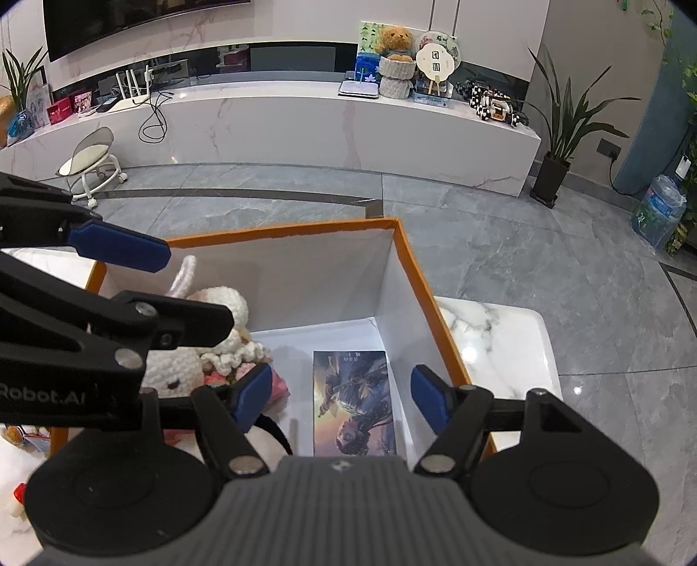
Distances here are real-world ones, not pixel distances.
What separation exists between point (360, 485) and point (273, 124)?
1.30 metres

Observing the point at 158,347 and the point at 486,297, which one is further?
the point at 486,297

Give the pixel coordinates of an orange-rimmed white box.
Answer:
[279,233]

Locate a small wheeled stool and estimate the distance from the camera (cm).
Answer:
[92, 161], 98.6 cm

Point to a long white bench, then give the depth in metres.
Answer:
[305, 122], 1.117 metres

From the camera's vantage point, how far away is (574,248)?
42.70 inches

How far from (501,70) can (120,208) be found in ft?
5.62

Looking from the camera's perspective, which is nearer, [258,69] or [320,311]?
[320,311]

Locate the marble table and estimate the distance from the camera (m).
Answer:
(501, 340), 0.300 m

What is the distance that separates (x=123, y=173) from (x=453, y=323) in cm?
151.2

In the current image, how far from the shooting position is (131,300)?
88mm

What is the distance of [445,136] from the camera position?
1109mm

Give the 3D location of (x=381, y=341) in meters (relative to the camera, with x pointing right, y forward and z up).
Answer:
(0.034, 0.285, -0.043)

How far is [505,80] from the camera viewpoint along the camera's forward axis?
1.09 m

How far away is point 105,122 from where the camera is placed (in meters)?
1.05

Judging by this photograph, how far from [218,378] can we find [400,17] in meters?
1.42

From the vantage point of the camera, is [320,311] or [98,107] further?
[98,107]

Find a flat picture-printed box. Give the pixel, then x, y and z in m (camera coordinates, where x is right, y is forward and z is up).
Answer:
(353, 392), at (0.008, 0.228, -0.072)

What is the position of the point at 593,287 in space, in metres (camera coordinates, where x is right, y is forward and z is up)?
(0.927, 0.948, 0.019)

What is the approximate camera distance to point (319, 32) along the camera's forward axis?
102.6 centimetres

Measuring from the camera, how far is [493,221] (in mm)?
1127

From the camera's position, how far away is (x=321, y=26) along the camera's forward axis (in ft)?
3.29
